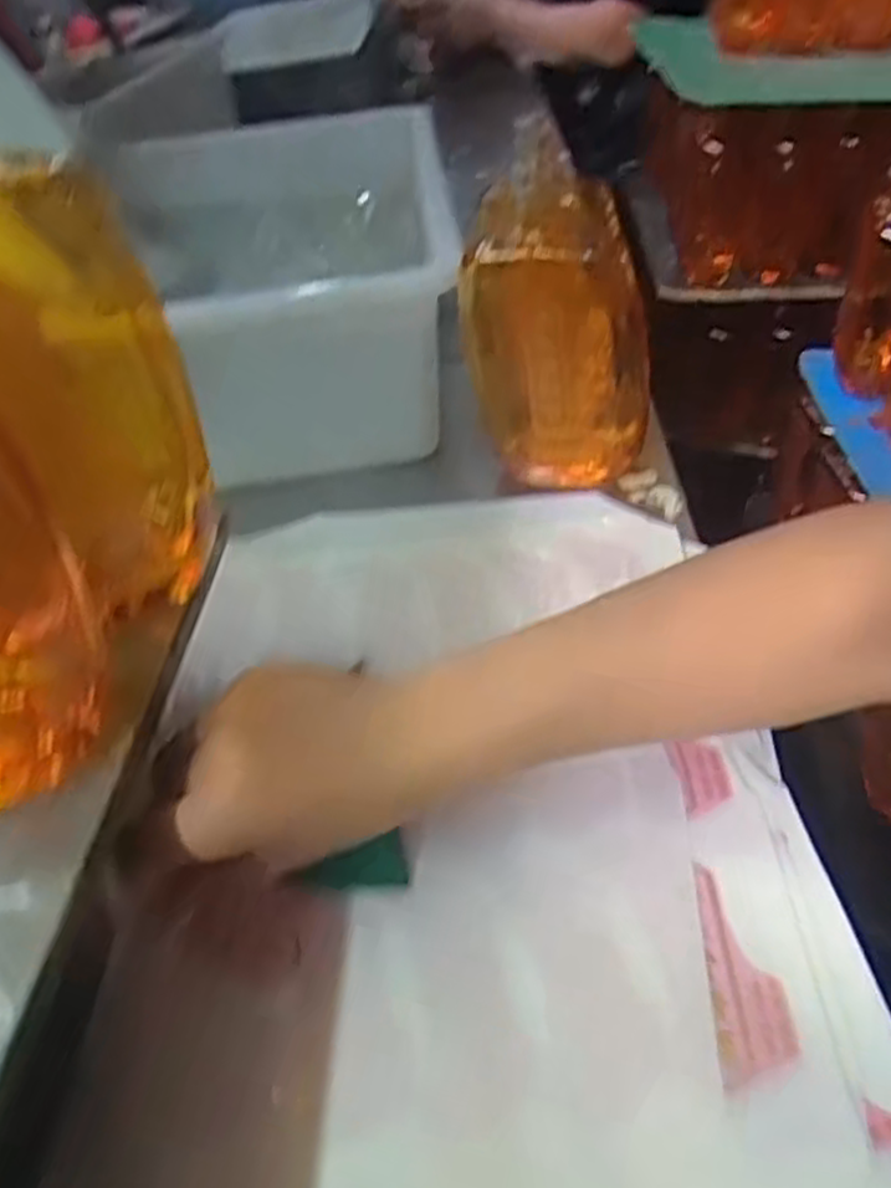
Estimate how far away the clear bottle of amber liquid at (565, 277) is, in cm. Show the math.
Edges: (527, 115), (602, 487)
Actual size ≈ 25.7 cm
Apparent size = √((602 − 527)² + (487 − 115)²) = 379 px
Focal length ≈ 920 px
Depth = focal length × actual size ÷ apparent size = 920 × 25.7 ÷ 379 = 62.4 cm
